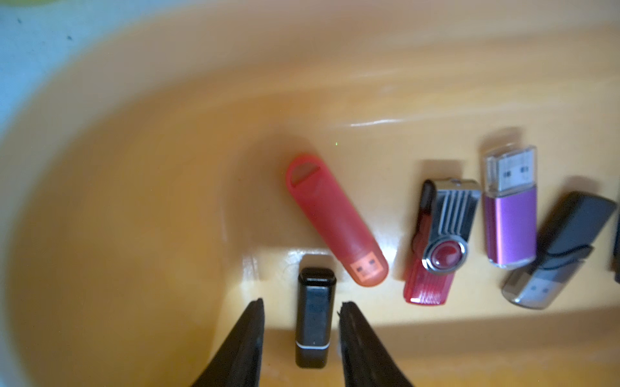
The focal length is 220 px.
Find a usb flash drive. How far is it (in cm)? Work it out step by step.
Position in the image: (509, 199)
Opposite edges: (509, 147), (509, 269)
Apparent span = 269 − 147 = 122 px
Actual span ≈ 5.0 cm
Distance from the camera = focal length × actual span ÷ apparent span = 220 × 5.0 ÷ 122 = 9.0 cm
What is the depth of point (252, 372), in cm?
8.0
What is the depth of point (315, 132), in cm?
8.5
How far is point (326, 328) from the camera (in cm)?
10.9
